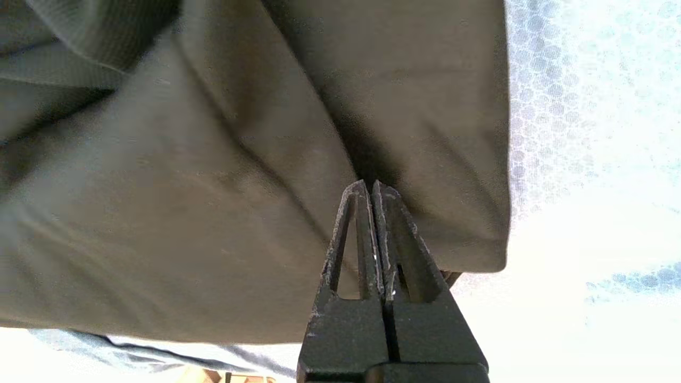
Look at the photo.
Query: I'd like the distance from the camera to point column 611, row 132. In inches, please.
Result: 6.2
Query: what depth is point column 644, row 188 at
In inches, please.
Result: 6.5
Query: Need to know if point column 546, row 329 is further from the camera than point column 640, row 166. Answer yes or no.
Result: yes
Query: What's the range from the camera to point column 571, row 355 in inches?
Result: 8.9
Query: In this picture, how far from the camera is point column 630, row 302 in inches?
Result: 7.7
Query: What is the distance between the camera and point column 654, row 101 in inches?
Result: 5.9
